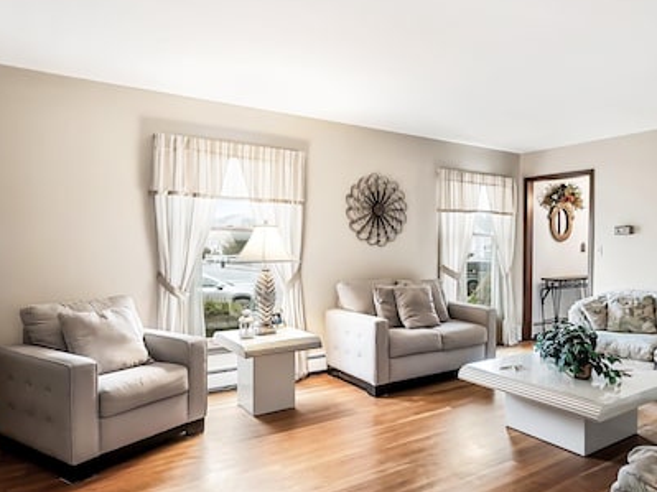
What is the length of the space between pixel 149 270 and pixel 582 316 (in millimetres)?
3958

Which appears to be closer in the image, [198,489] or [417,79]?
[198,489]

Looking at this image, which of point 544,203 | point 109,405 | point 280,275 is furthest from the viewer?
point 544,203

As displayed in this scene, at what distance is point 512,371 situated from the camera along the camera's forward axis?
3.24 metres

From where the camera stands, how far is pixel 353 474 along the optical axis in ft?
9.12

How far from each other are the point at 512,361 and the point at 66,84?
380 cm

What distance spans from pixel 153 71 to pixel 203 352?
1.99 meters

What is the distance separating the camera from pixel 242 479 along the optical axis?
280 cm

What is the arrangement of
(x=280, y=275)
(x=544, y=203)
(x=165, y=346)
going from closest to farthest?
(x=165, y=346) < (x=280, y=275) < (x=544, y=203)

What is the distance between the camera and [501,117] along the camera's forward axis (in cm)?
454

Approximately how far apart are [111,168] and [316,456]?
2639 mm

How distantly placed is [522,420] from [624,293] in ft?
7.54

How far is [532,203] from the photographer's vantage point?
6.28m

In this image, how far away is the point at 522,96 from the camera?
12.7 ft

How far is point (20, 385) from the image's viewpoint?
3.17 meters

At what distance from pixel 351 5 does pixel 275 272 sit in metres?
2.69

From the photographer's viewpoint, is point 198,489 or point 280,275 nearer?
point 198,489

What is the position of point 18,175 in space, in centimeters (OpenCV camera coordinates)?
(-208, -49, 383)

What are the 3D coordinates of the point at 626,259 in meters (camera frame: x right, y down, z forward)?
(3.23, 0.14, 4.99)

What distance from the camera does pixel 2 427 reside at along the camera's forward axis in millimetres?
3336

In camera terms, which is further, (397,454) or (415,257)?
(415,257)

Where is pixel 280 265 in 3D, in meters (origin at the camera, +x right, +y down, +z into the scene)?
(-0.41, 0.18, 4.76)

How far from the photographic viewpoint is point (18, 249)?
151 inches
